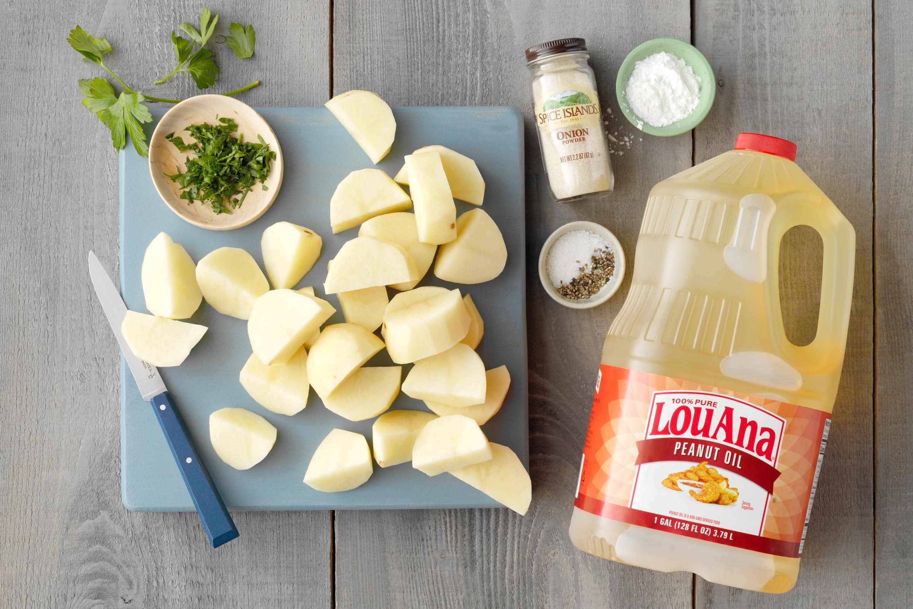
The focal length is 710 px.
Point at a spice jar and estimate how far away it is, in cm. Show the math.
Location: (570, 120)
Edges: (553, 40), (584, 199)
Apparent size = sqrt((584 - 553)^2 + (199 - 40)^2) = 162 px
Real size: about 10.8 cm
Depth = focal length * real size / apparent size = 710 * 10.8 / 162 = 47.3 cm
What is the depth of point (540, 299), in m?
0.51
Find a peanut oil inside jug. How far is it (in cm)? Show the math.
Location: (716, 377)
Edges: (683, 567), (760, 137)
Apparent size = sqrt((760 - 683)^2 + (567 - 137)^2) = 437 px
Real size: about 26.7 cm
Depth = focal length * real size / apparent size = 710 * 26.7 / 437 = 43.4 cm
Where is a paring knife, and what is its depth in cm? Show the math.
Location: (165, 416)
Edges: (89, 254), (226, 541)
Apparent size = sqrt((226 - 89)^2 + (541 - 254)^2) = 318 px
Real size: about 21.7 cm
Depth = focal length * real size / apparent size = 710 * 21.7 / 318 = 48.4 cm
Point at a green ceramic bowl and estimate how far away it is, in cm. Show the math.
Location: (690, 61)
Edges: (624, 61), (711, 105)
Apparent size = sqrt((711 - 624)^2 + (105 - 61)^2) = 97 px
Real size: about 6.7 cm
Depth = focal length * real size / apparent size = 710 * 6.7 / 97 = 49.0 cm
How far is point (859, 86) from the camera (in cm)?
51.4
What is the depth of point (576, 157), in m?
0.48
